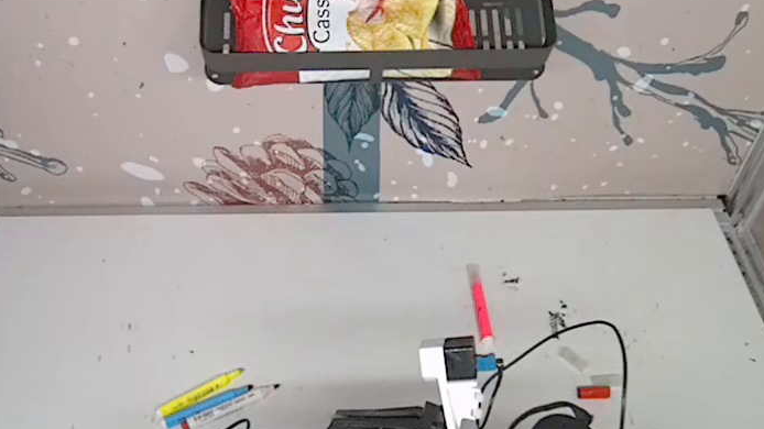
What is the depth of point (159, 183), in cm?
124.3
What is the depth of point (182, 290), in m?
1.139
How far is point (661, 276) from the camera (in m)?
1.171
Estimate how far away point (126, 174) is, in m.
1.232
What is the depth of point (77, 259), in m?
1.192
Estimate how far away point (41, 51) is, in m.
1.072
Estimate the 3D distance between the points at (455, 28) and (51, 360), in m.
0.663
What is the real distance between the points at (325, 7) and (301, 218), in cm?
43.1
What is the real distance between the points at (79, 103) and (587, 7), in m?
0.693
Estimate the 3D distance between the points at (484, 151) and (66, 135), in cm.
62.5
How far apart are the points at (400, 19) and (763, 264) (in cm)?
71.8
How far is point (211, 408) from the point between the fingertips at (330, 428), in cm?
30.8
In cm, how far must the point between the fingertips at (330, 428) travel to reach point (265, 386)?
31.0
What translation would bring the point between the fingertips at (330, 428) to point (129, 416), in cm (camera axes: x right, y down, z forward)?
-24.8, 3.8, 28.0
